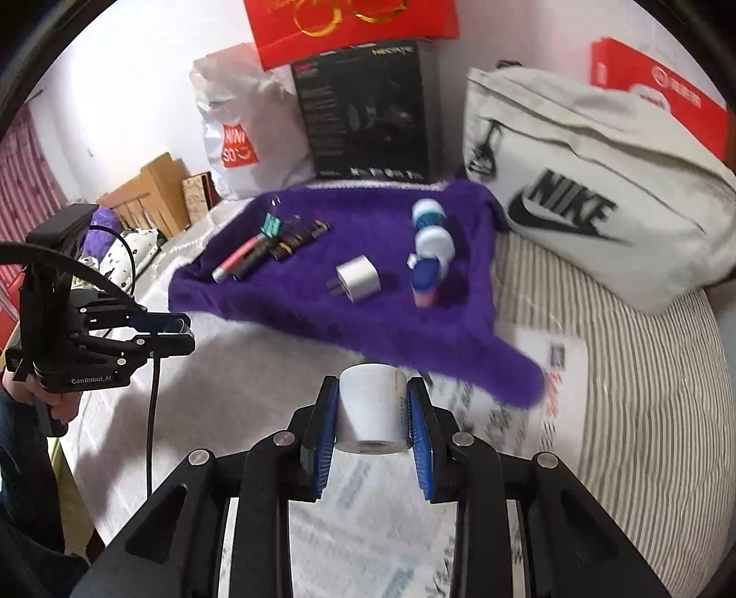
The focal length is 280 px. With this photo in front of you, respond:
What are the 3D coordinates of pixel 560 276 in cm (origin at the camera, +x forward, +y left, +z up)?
(24.4, -19.1, 3.7)

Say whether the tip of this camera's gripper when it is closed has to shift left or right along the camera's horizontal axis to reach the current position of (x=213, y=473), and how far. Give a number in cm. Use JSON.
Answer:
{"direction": "left", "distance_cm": 4.6}

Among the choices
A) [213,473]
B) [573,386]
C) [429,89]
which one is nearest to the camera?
[213,473]

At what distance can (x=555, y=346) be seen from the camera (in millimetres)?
186

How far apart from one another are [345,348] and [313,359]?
0.028m

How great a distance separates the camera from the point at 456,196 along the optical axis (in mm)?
302

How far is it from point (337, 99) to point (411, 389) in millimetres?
429

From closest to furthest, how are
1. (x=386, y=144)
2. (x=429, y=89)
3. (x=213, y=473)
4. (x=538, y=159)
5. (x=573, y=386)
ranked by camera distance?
1. (x=213, y=473)
2. (x=573, y=386)
3. (x=538, y=159)
4. (x=429, y=89)
5. (x=386, y=144)

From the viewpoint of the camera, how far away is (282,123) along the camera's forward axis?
0.378 metres

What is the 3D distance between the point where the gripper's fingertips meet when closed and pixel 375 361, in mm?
86

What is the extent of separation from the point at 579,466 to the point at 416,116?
0.431 metres

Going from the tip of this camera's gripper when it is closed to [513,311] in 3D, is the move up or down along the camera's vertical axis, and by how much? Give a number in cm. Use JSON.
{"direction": "up", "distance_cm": 3.8}

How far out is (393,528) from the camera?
13.0 centimetres

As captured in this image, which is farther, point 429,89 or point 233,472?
point 429,89

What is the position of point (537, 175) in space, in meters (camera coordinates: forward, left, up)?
(0.224, -0.163, 0.137)

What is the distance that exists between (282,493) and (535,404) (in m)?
0.170

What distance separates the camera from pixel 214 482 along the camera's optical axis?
0.197 ft

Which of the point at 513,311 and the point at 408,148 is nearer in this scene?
the point at 513,311

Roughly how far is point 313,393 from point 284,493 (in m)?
0.145

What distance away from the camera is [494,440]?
15.8 cm

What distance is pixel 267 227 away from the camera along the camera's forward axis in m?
0.359

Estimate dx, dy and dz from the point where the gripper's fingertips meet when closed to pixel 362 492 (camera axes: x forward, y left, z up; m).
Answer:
(0.021, 0.008, -0.074)

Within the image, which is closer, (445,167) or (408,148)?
(408,148)

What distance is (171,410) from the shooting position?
0.656 ft

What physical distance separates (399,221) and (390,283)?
11.0 centimetres

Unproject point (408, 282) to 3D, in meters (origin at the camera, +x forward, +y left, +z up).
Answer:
(0.259, -0.032, 0.028)

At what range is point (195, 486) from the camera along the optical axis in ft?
0.170
